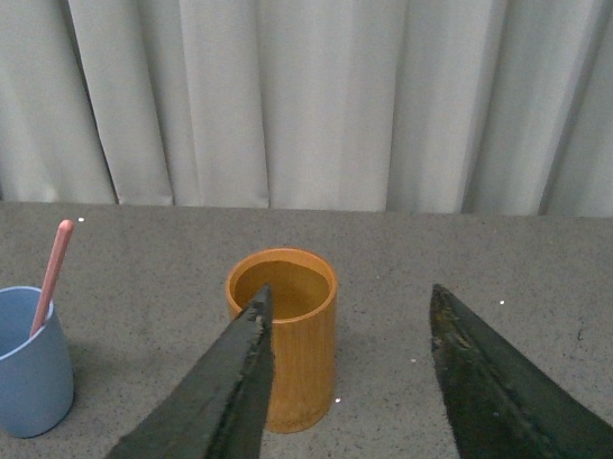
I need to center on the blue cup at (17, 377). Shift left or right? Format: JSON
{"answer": "left"}
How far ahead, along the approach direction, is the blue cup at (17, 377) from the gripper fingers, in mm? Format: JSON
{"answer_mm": 128}
